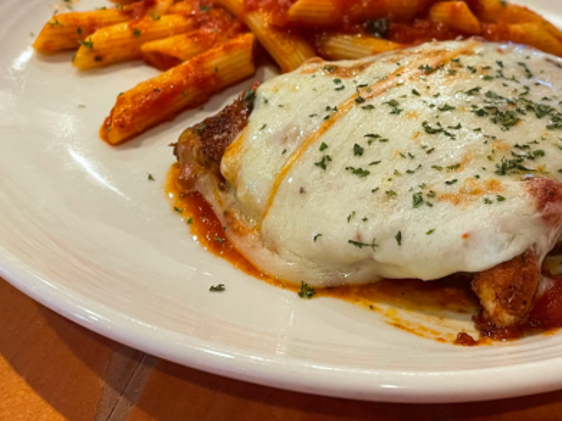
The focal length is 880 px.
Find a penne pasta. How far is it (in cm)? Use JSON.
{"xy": [279, 9], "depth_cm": 34.5}
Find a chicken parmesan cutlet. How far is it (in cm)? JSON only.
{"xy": [439, 174], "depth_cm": 26.0}
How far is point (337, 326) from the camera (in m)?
0.247
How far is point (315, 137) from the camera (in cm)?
27.4
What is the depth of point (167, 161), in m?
0.301
